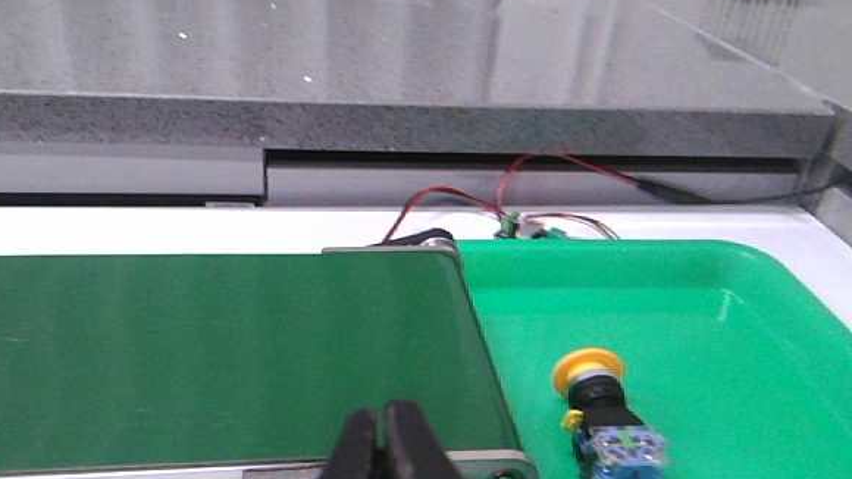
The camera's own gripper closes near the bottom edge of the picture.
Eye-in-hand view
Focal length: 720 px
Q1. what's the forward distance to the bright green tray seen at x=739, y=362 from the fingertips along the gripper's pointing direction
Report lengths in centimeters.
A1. Around 29.6 centimeters to go.

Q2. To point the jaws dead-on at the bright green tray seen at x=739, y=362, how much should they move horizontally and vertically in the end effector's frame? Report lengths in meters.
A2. The gripper should go 0.214 meters to the right and 0.139 meters down.

